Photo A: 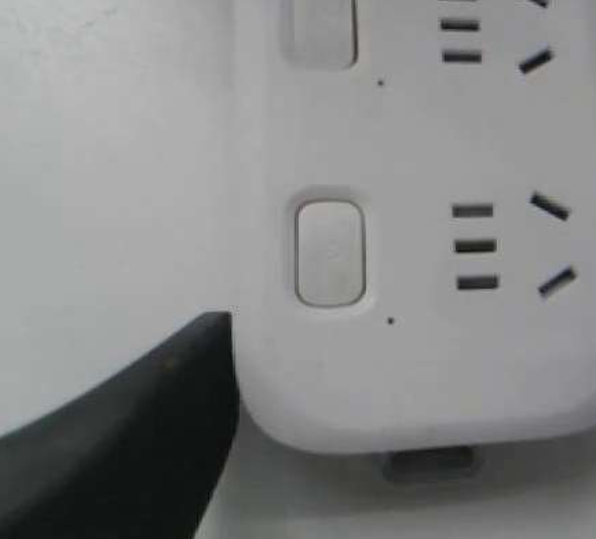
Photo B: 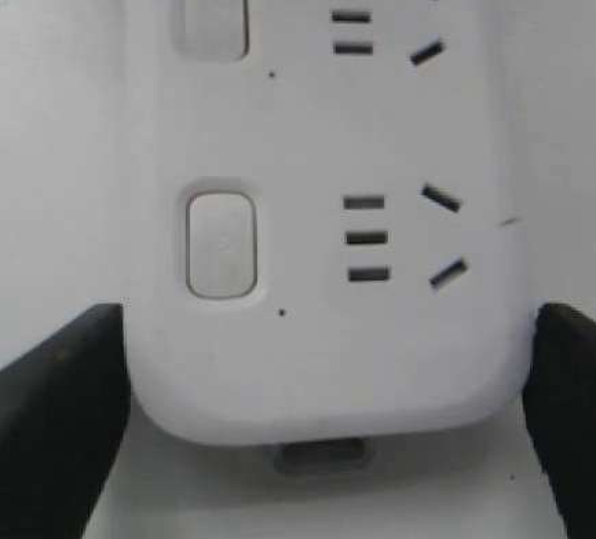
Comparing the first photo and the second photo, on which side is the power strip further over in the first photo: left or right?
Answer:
Right.
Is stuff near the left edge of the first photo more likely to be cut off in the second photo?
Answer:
Yes.
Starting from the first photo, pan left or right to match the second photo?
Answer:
Right.
